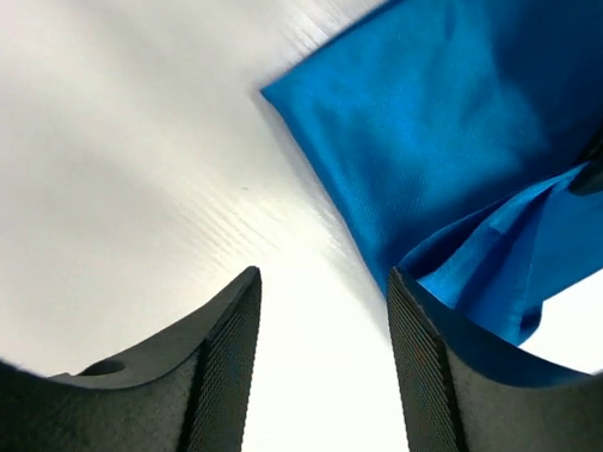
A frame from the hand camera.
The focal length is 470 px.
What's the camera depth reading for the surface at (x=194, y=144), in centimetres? Approx. 21.3 centimetres.
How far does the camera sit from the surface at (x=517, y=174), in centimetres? Approx. 22.5 centimetres.
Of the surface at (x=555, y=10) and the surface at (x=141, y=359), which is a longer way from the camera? The surface at (x=555, y=10).
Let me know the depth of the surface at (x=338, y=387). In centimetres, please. Approx. 26.2 centimetres.
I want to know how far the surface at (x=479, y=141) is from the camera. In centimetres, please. Approx. 21.8 centimetres.
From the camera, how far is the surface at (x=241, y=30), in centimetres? Approx. 19.8 centimetres.
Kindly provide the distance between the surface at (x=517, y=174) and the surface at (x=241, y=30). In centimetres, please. Approx. 14.6 centimetres.
